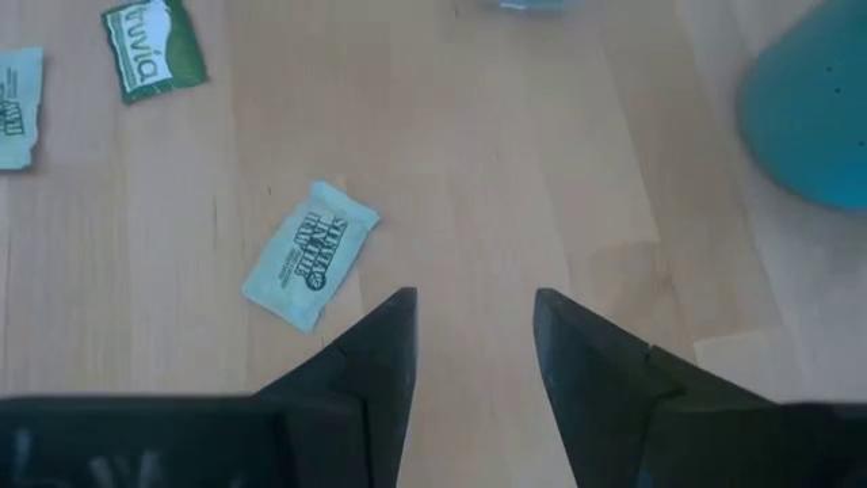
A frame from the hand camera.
- Give your best guess for how wide the white packet located at x=310, y=255 is.
- roughly 1.4 inches
- Need to know how long the white packet located at x=310, y=255 is before moving on.
- roughly 2.3 inches
- Tell me the distance between the camera and the green Truvia packet located at x=153, y=50.
- roughly 8.0 inches
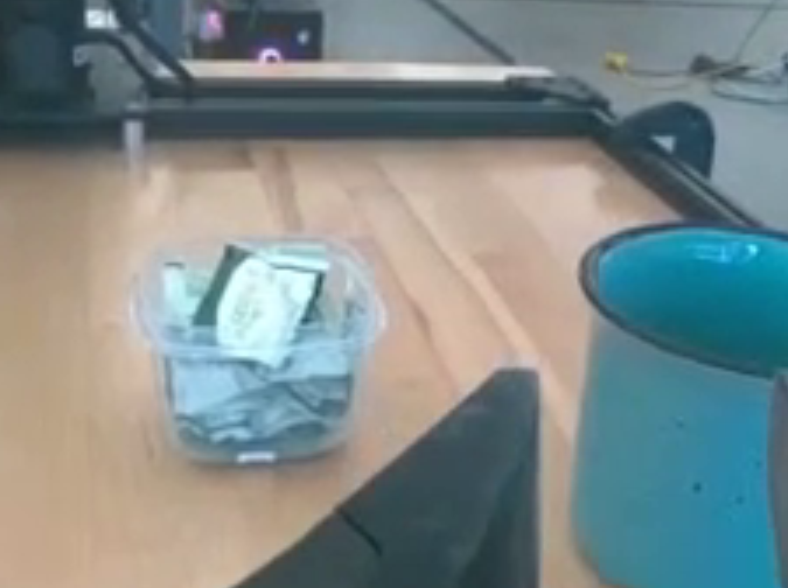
- Give your best guess for how wide the bin located at x=257, y=362 is.
- roughly 2.9 inches
- Tell me the distance between the camera and the bin located at x=257, y=362.
- roughly 15.4 inches
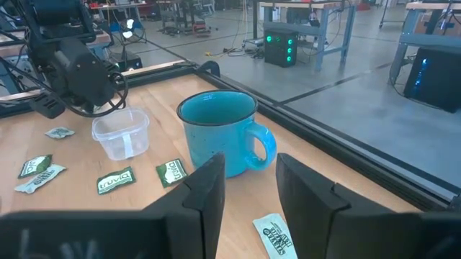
- Give your best guess for how wide the tub located at x=120, y=133 is.
- roughly 3.0 inches
- Tell me the distance between the camera and the mug located at x=219, y=133.
- roughly 11.6 inches
